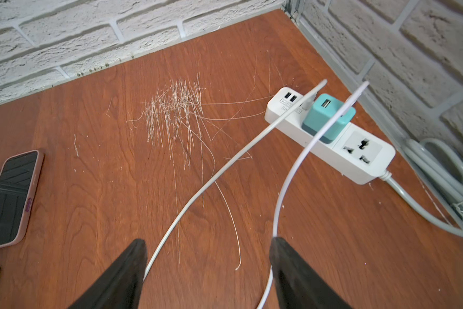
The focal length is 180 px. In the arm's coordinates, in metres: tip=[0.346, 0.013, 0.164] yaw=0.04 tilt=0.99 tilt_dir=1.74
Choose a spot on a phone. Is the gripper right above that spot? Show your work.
Phone: at (6, 221)
Spot straight below the gripper: (232, 252)
Gap right in the image ≈ -0.365 m
Gap up in the image ≈ 0.037 m
Image right, in the arm's axes = (cos(yaw), sin(yaw)) = (cos(0.04), sin(0.04)) = (0.999, 0.040)
Image up, in the arm's axes = (-sin(yaw), cos(yaw)) = (-0.040, 0.999)
Move = gap right × image right + gap up × image up = -0.365 × (0.999, 0.040) + 0.037 × (-0.040, 0.999) = (-0.366, 0.022) m
Target = tip + move = (0.346, 0.013) + (-0.366, 0.022) = (-0.020, 0.035) m
Distance to move = √((-0.366)² + 0.022²) = 0.367 m
Lined up (within 0.02 m)? 0.367 ≥ 0.02, so no
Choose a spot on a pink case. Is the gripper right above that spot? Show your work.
Pink case: at (27, 208)
Spot straight below the gripper: (232, 252)
Gap right in the image ≈ -0.337 m
Gap up in the image ≈ 0.057 m
Image right, in the arm's axes = (cos(yaw), sin(yaw)) = (cos(0.04), sin(0.04)) = (0.999, 0.040)
Image up, in the arm's axes = (-sin(yaw), cos(yaw)) = (-0.040, 0.999)
Move = gap right × image right + gap up × image up = -0.337 × (0.999, 0.040) + 0.057 × (-0.040, 0.999) = (-0.339, 0.043) m
Target = tip + move = (0.346, 0.013) + (-0.339, 0.043) = (0.007, 0.056) m
Distance to move = √((-0.339)² + 0.043²) = 0.342 m
Lined up (within 0.02 m)? 0.342 ≥ 0.02, so no
